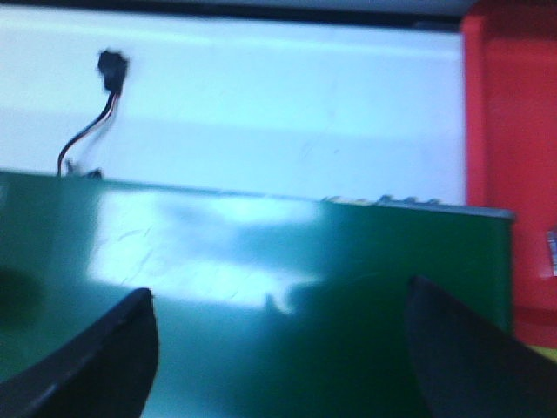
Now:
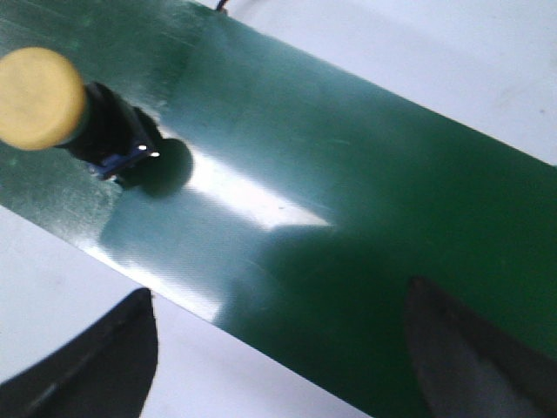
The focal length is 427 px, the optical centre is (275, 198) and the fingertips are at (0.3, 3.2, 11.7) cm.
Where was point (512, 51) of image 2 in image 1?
[298, 114]
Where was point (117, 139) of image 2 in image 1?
out of view
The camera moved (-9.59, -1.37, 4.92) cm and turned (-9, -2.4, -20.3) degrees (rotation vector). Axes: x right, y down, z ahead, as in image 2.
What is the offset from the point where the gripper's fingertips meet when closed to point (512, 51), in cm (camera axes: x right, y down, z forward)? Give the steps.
In image 1: (298, 114)
Lens distortion: small
Corrected for the turn = (298, 114) rotated by (9, 2.4, 20.3) degrees = (358, 60)
Disparity in x = 358 - 512 = -154 px
Pixels from centre = 358 - 275 = 83 px
Depth = (focal length * move right - pixels from centre * move ahead) / disparity = (427 * (-9.59) - 83 * 4.92) / (-154) = (-4094.93 - 408.36) / (-154) = -4503.29 / (-154) = 29.2 cm
Right of the camera ≈ 16.0 cm
Down from the camera ≈ -9.9 cm
Offset = (right, down, depth) - fingertips = (16.0, -9.9, 29.2) - (0.3, 3.2, 11.7) = (15.7, -13.1, 17.5) cm
Between the fingers? no
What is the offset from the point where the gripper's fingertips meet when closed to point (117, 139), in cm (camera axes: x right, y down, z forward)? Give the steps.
In image 1: out of view, so can't triangulate
Estimated depth ≈ 18.1 cm
Right of the camera = (x - centre x) * depth / focal length = (117 - 275) * 18.1 / 427 = -6.7 cm
Down from the camera = (y - centre y) * depth / focal length = (139 - 198) * 18.1 / 427 = -2.5 cm
Offset = (right, down, depth) - fingertips = (-6.7, -2.5, 18.1) - (0.3, 3.2, 11.7) = (-7.0, -5.7, 6.4) cm
Between the fingers? no
